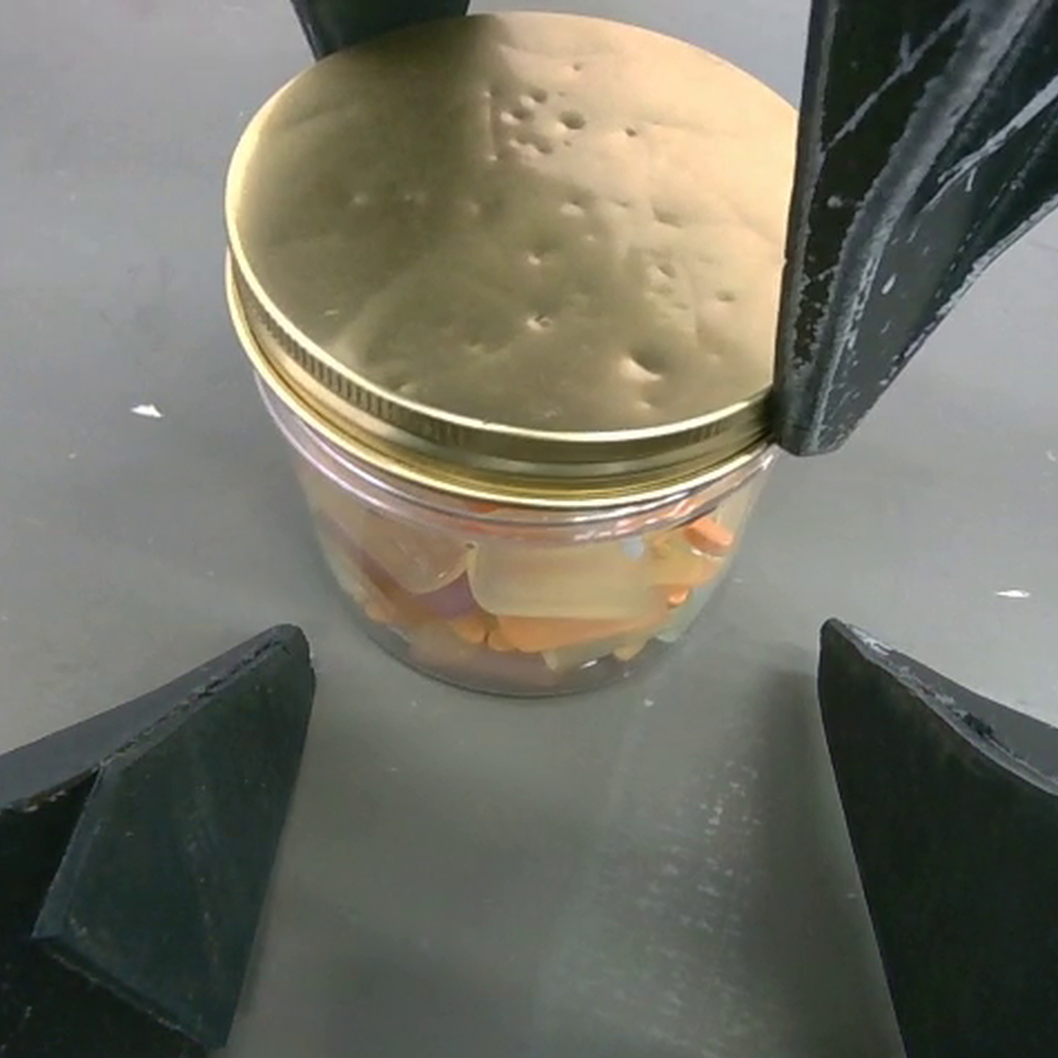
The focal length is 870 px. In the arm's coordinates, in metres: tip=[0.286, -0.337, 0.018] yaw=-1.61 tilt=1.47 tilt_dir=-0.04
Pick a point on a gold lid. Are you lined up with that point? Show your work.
Gold lid: pixel (506, 223)
Where the gripper would land if lowered straight down: (560, 647)
Offset right in the picture ≈ -0.007 m
Offset up in the picture ≈ 0.025 m
Picture right, in the arm's axes = (cos(yaw), sin(yaw)) = (cos(-1.61), sin(-1.61)) = (-0.039, -0.999)
Picture up, in the arm's axes = (-sin(yaw), cos(yaw)) = (0.999, -0.039)
Move = offset right · picture right + offset up · picture up = -0.007 · (-0.039, -0.999) + 0.025 · (0.999, -0.039) = (0.025, 0.006) m
New position = tip + move = (0.286, -0.337) + (0.025, 0.006) = (0.311, -0.331) m
Length of the move = √(0.025² + 0.006²) = 0.026 m
Lined up (within 0.02 m)? 0.026 ≥ 0.02, so no
